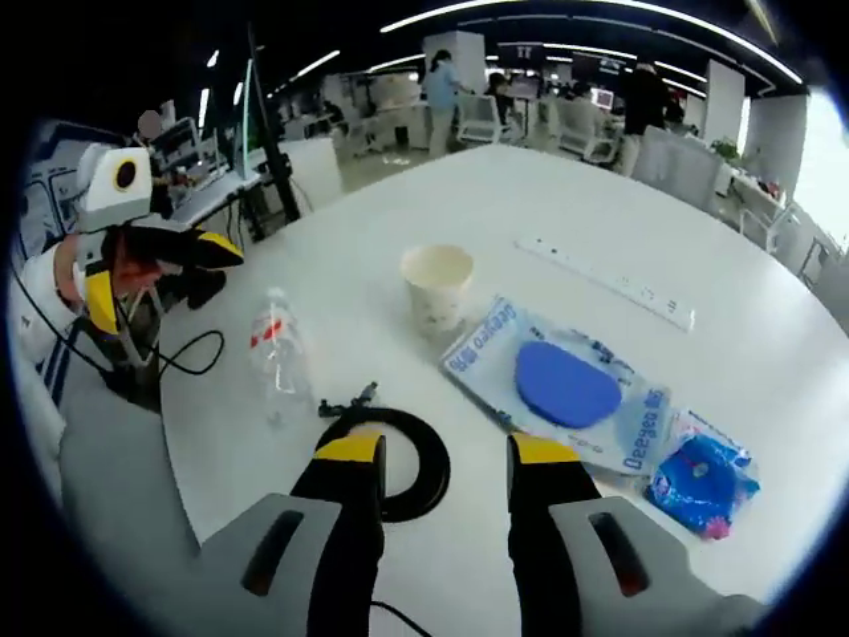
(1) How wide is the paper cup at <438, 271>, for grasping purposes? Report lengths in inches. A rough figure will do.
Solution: 2 in or so.
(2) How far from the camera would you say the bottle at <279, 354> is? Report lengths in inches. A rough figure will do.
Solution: Approximately 9 in.
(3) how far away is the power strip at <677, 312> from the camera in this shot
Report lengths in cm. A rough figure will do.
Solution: I'd estimate 28 cm.
